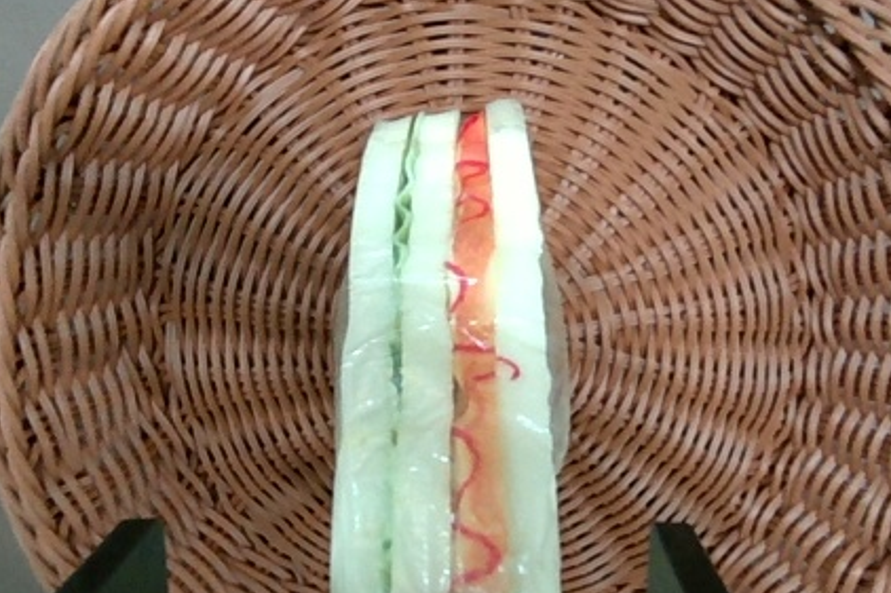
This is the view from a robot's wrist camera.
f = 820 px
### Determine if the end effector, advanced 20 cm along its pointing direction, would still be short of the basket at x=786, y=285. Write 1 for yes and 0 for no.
0

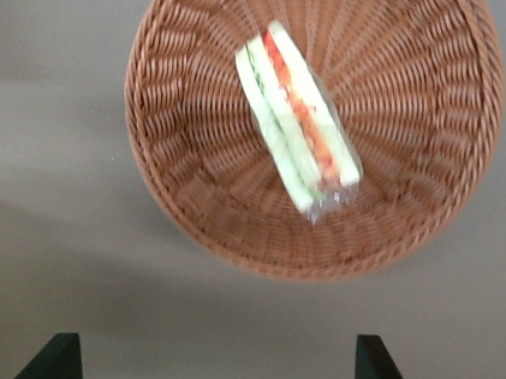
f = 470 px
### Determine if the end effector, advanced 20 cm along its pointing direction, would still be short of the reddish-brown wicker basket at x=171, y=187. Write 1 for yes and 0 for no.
1

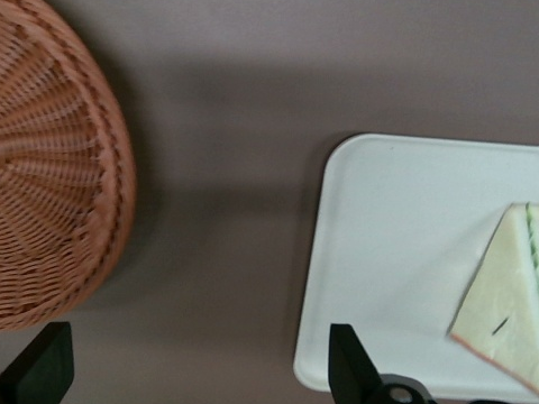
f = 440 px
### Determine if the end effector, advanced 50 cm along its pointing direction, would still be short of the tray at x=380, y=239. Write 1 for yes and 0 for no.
0

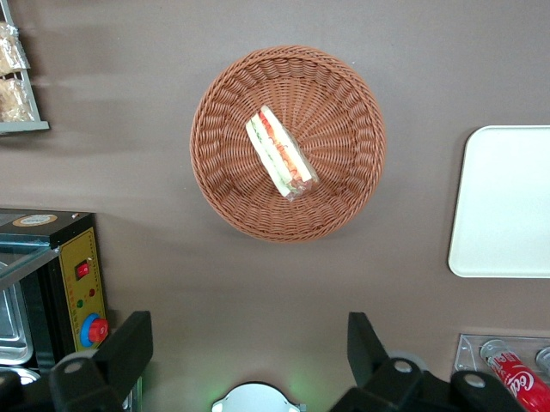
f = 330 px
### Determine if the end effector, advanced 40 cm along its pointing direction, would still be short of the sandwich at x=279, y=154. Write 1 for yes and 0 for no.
0

